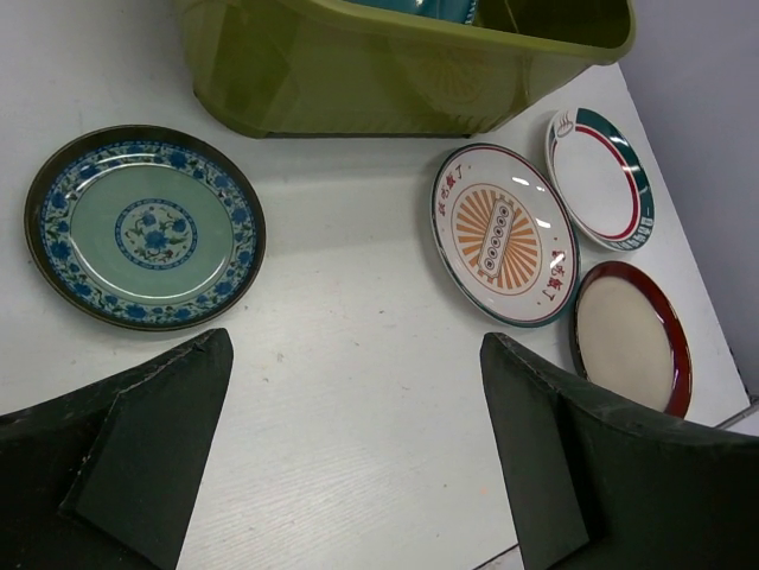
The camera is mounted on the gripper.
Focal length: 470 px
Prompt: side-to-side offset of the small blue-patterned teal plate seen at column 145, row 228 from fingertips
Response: left: 15.4 centimeters

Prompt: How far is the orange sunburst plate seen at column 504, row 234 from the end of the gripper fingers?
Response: 38.1 centimeters

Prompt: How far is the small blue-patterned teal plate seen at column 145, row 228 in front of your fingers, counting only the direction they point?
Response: 15.6 centimeters

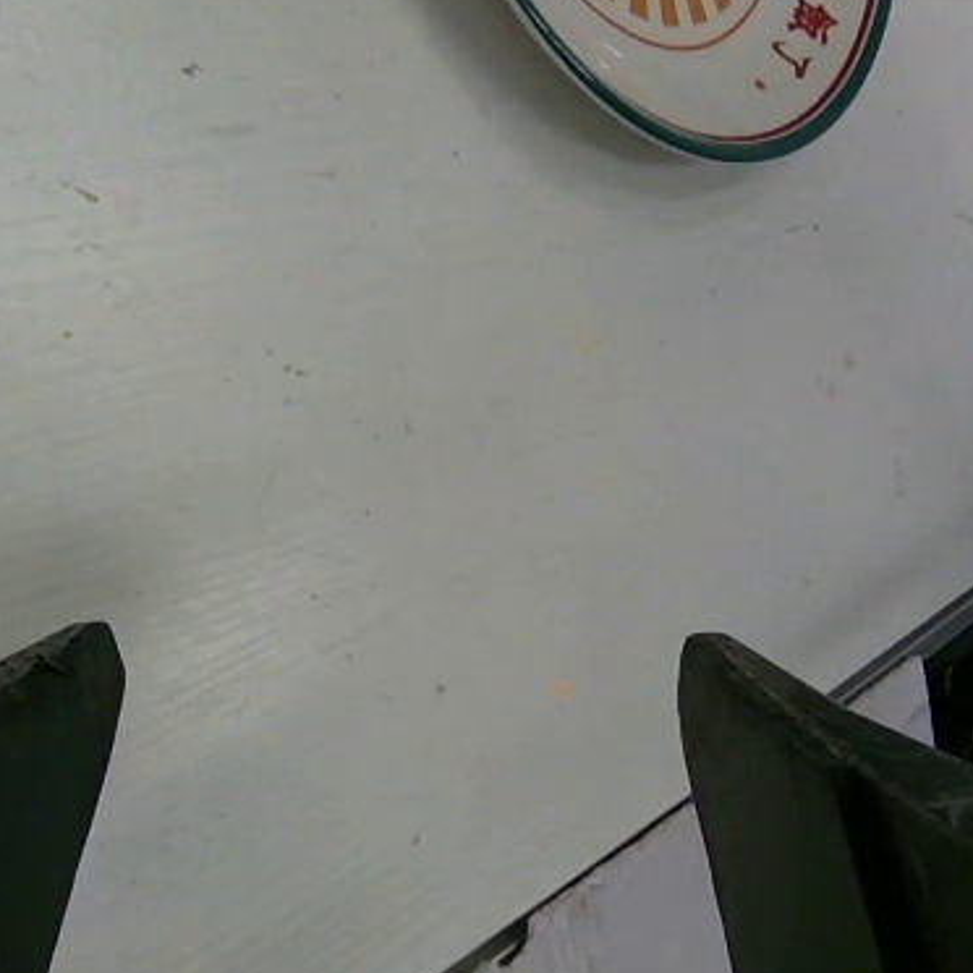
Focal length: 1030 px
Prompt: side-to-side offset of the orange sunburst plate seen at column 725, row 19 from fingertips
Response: right: 9.4 centimeters

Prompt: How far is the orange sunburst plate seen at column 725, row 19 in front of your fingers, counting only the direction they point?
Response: 23.8 centimeters

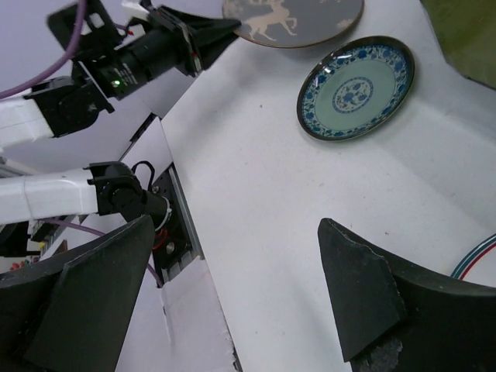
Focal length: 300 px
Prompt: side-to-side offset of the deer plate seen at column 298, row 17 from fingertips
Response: right: 8.0 centimeters

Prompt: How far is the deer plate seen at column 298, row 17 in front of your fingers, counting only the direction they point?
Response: 41.4 centimeters

